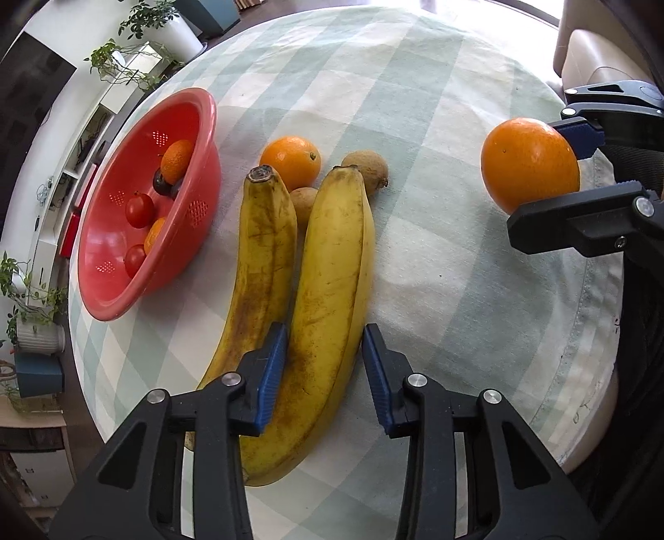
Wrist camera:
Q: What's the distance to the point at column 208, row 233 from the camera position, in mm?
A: 173 millimeters.
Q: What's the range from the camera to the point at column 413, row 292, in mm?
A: 123 millimeters.
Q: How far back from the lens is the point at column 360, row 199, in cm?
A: 10.5 centimeters.
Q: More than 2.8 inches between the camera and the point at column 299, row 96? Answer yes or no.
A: Yes.
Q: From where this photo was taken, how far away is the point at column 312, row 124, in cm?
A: 16.4 centimeters.
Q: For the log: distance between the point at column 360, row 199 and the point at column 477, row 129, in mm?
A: 105 millimeters.
